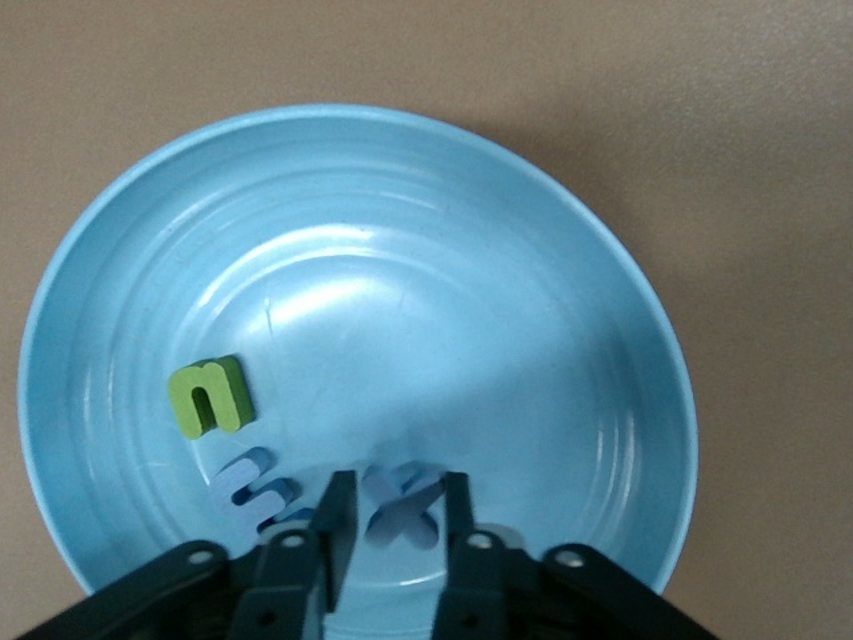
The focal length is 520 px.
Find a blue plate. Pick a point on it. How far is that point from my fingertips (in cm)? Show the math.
Where the fingertips would meet: at (398, 521), depth ≈ 16.4 cm
Blue plate: at (401, 227), depth ≈ 15.2 cm
Ahead = object depth - fingertip depth = 15.2 - 16.4 = -1.2 cm
Right of the fingertips ≈ 0.2 cm
Down from the fingertips ≈ -9.1 cm
Distance = √(ahead² + right² + down²) = √((-1.2)² + 0.2² + (-9.1)²) = 9.2 cm
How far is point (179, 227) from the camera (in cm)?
15.4
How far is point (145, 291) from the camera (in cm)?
16.3
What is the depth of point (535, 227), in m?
0.139
